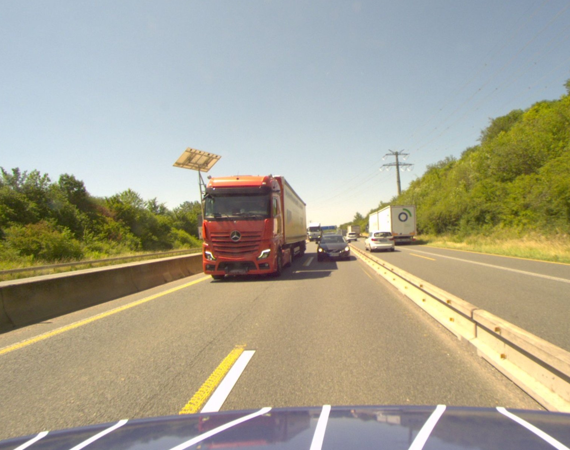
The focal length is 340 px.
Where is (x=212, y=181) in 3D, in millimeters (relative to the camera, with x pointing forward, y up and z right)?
(12406, 1522, -2460)

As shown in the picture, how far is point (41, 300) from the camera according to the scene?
25.5 ft

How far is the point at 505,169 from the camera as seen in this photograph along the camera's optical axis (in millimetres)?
26908

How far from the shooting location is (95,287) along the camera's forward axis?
30.6 feet

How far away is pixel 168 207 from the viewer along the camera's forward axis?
70910 millimetres

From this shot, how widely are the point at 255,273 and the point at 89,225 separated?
44.9 m

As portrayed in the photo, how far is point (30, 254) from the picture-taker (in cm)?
3575

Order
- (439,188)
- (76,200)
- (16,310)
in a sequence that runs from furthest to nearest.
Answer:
(76,200)
(439,188)
(16,310)

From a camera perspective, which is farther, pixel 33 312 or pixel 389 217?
pixel 389 217

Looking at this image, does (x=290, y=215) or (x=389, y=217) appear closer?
(x=290, y=215)

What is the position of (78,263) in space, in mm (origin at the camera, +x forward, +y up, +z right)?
(34938, -3770, -19272)

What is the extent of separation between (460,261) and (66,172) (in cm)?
5221

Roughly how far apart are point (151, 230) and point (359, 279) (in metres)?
55.5

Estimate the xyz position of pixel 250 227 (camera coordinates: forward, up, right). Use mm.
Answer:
(11574, -115, -1058)

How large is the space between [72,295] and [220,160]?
1443cm

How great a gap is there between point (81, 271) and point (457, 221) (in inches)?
1431

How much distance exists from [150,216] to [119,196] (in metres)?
7.25

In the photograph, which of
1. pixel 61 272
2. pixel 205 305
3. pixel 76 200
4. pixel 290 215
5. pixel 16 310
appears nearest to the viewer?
pixel 16 310

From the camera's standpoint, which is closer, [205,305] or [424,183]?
[205,305]

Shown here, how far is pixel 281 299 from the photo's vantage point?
28.8 feet

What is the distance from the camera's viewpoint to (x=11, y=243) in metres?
35.9

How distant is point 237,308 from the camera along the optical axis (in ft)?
26.2

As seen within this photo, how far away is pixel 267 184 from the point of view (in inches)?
474
